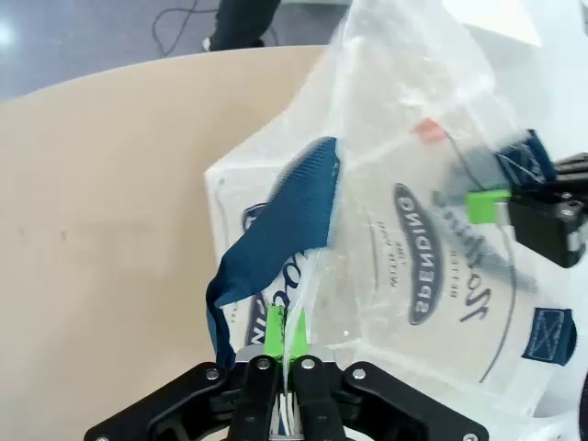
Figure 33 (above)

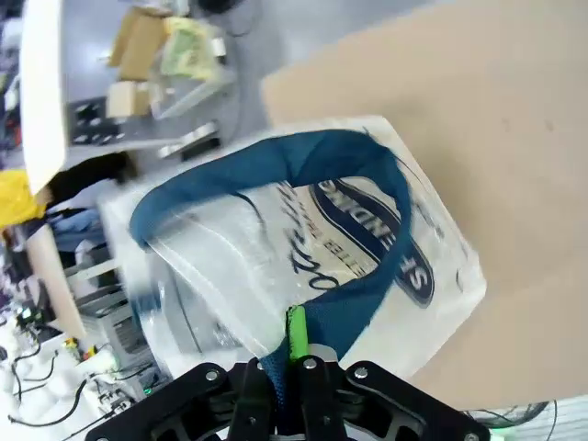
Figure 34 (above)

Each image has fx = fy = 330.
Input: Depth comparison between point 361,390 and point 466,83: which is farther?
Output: Point 466,83
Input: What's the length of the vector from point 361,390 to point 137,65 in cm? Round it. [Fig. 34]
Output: 186 cm
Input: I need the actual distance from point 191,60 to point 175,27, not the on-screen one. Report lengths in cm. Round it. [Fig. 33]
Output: 118 cm
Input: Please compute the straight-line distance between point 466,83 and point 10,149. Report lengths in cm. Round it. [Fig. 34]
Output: 275 cm
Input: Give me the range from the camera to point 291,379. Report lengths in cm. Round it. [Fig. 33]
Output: 10 cm
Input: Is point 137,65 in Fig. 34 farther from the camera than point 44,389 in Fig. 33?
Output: Yes
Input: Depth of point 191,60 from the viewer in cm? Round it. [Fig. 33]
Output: 38 cm
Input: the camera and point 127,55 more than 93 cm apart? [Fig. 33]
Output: Yes
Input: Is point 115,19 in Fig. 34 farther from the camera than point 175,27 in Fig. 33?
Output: Yes
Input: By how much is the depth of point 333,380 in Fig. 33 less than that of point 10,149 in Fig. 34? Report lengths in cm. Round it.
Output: 168 cm
